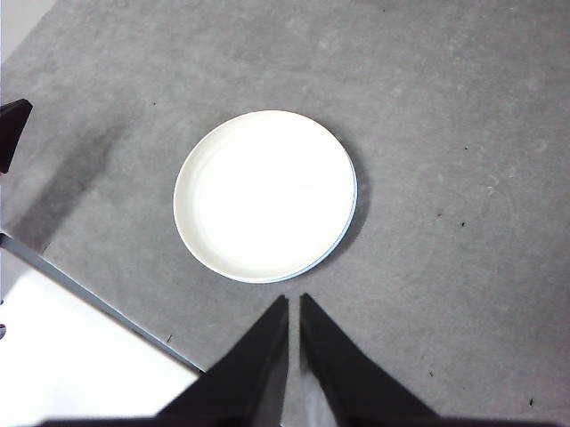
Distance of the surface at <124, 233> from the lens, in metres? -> 0.503 m.
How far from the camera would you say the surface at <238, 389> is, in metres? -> 0.073 m.
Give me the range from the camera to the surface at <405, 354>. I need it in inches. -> 14.8 in.
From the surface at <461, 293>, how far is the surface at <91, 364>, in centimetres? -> 40.0 cm.
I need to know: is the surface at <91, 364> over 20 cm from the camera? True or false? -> True.
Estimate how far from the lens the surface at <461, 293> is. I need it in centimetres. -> 38.5 cm.
